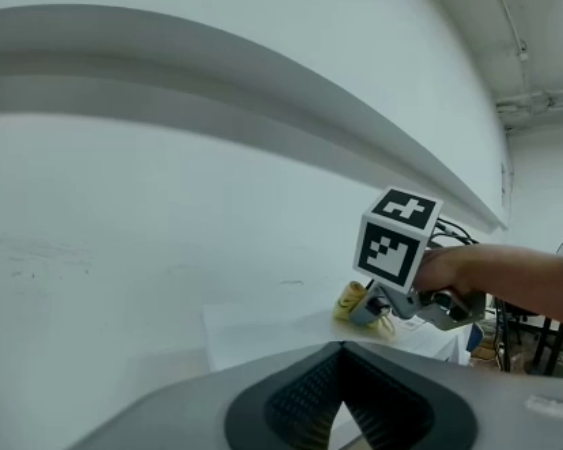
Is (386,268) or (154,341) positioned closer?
(386,268)

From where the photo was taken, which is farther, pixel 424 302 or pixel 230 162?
pixel 230 162

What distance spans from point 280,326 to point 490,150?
2217 millimetres

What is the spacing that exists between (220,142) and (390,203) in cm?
43.9

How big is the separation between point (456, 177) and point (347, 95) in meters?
0.74

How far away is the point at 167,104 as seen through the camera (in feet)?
1.44

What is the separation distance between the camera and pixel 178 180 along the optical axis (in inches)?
18.08

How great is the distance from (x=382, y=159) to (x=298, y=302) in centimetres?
63.1

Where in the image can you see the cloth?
(354, 303)

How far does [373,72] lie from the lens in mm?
493

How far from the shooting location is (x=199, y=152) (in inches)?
18.68

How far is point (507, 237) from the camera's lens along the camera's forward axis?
1925 mm

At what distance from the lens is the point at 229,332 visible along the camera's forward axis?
28.1 centimetres

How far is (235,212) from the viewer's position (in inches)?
20.18

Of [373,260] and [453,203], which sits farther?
[453,203]

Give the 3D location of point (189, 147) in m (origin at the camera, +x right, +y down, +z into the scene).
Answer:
(-0.214, -0.177, 0.465)

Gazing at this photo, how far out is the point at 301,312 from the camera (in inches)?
14.60

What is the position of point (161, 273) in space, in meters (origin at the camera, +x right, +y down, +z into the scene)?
(-0.273, 0.103, 0.443)
